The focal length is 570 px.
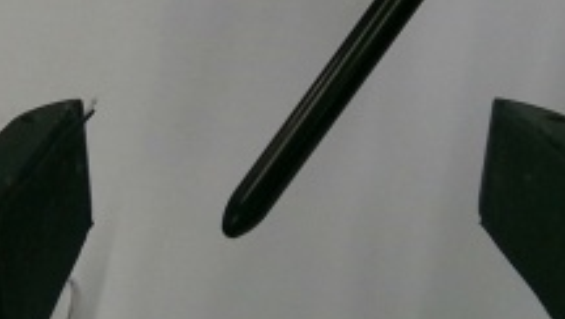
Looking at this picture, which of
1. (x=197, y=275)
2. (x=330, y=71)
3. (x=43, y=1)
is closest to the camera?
(x=330, y=71)

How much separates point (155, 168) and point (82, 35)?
0.324 ft

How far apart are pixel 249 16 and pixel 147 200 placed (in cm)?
9.4

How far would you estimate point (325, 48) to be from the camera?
22.1cm

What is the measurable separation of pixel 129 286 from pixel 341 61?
0.185 metres

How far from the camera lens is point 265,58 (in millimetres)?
235

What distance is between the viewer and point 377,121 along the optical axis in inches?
8.15

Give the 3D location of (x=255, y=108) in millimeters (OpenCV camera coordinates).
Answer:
(-12, -21, 234)

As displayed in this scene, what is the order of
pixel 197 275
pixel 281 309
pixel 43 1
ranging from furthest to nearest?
pixel 43 1 > pixel 197 275 > pixel 281 309

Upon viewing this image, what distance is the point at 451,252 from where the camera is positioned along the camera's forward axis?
0.619ft

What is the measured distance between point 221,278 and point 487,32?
13.4 cm

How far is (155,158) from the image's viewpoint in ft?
0.846

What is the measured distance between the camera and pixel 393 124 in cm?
20.4

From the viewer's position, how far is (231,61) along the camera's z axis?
9.61 inches

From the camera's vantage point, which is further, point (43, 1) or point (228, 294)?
point (43, 1)

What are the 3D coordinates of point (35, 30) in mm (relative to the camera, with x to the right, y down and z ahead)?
(-149, -78, 323)

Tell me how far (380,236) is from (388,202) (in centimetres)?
1.2

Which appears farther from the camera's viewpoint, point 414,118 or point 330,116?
point 414,118

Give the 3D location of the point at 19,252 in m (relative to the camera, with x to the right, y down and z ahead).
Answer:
(-0.034, 0.012, 0.071)

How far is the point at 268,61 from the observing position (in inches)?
9.23

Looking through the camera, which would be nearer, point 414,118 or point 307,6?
point 414,118

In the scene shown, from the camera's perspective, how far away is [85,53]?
0.296m

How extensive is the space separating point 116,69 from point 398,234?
0.165 meters
